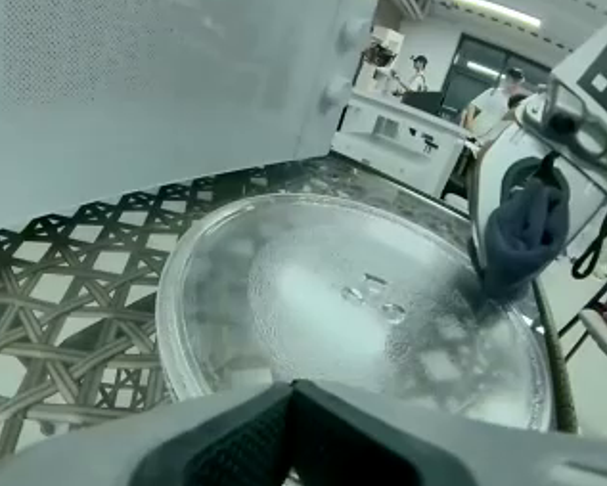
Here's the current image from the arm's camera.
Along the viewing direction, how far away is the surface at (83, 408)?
9.3 cm
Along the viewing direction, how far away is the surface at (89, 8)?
10.4 cm
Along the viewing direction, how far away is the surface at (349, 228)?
24.9 cm
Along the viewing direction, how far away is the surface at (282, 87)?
26.9 cm
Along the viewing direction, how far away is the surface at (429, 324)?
19.1 cm
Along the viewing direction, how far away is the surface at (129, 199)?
23.3 cm
